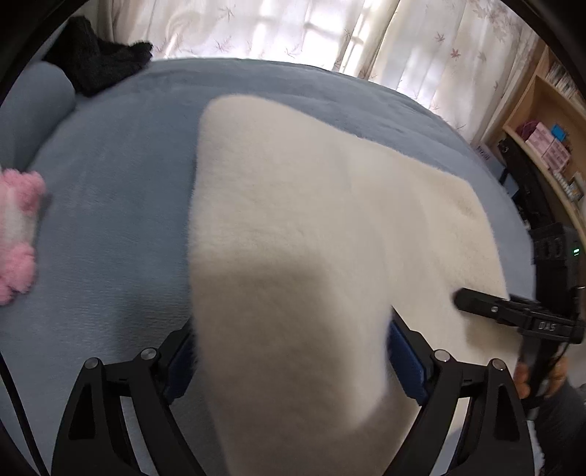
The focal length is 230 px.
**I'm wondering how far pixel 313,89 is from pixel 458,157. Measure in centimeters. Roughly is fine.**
50 cm

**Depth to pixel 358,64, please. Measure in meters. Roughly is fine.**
0.68 m

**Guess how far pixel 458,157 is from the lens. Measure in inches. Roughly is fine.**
21 in

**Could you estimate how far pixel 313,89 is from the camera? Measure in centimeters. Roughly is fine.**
48 cm

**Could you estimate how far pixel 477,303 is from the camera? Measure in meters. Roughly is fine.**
0.12 m

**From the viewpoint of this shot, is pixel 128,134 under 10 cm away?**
No

